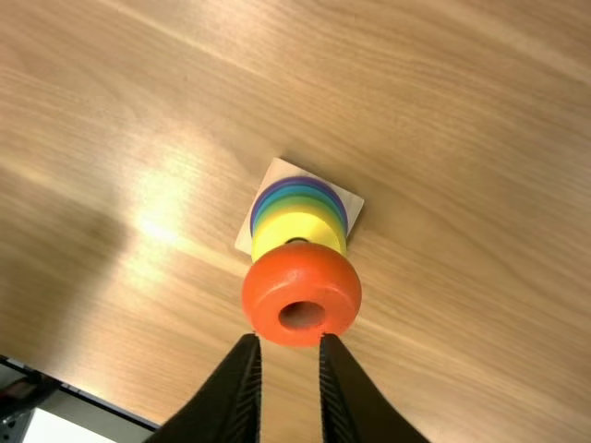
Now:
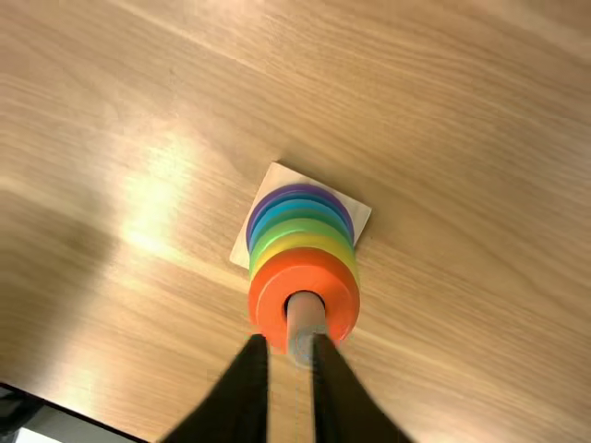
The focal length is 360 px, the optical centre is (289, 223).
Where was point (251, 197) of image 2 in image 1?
[255, 190]
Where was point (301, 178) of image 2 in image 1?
[300, 171]
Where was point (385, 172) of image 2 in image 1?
[377, 168]
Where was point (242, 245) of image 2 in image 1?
[246, 233]
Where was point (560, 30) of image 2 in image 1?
[531, 42]
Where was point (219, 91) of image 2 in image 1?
[227, 95]
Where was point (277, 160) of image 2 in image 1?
[279, 156]
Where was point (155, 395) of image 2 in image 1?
[163, 377]
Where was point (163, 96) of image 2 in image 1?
[178, 99]
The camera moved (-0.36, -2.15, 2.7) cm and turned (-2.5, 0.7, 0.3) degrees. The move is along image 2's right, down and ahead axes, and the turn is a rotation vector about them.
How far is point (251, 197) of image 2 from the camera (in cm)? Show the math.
In image 1: (255, 190)
Lens distortion: small
Without the rotation = (255, 190) rotated by (2.5, -0.7, -0.3) degrees = (250, 174)
Parallax in y = 174 - 197 = -23 px
Pixels from centre = 174 - 223 = -49 px
Depth = (focal length * move down - pixels from centre * move ahead) / parallax = (360 * (-2.15) - (-49) * 2.7) / (-23) = (-774 - (-132.3)) / (-23) = -641.7 / (-23) = 27.9 cm
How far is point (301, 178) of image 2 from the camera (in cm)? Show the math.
In image 1: (300, 171)
Lens distortion: small
Without the rotation = (300, 171) rotated by (2.5, -0.7, -0.3) degrees = (295, 155)
Parallax in y = 155 - 178 = -23 px
Pixels from centre = 155 - 223 = -68 px
Depth = (focal length * move down - pixels from centre * move ahead) / parallax = (360 * (-2.15) - (-68) * 2.7) / (-23) = (-774 - (-183.6)) / (-23) = -590.4 / (-23) = 25.7 cm
